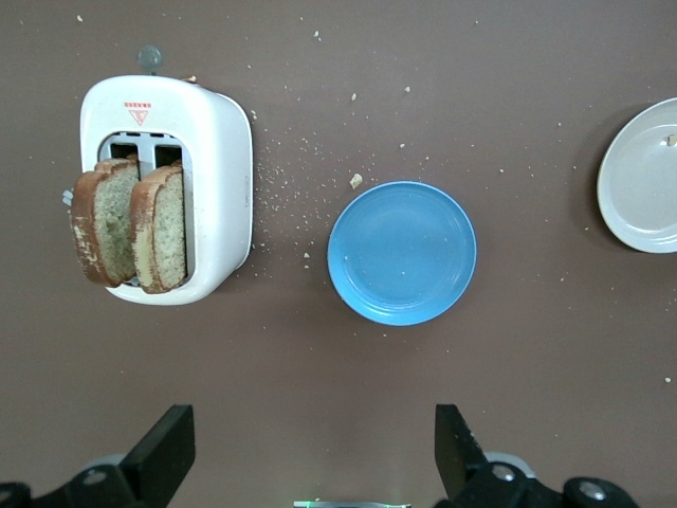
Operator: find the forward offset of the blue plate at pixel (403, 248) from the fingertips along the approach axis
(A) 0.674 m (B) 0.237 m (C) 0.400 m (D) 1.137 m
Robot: (C)
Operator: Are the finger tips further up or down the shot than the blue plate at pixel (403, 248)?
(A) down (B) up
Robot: (A)
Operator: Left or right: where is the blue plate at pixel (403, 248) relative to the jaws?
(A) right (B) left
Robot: (A)
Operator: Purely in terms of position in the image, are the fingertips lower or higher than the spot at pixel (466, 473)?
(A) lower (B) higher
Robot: (B)
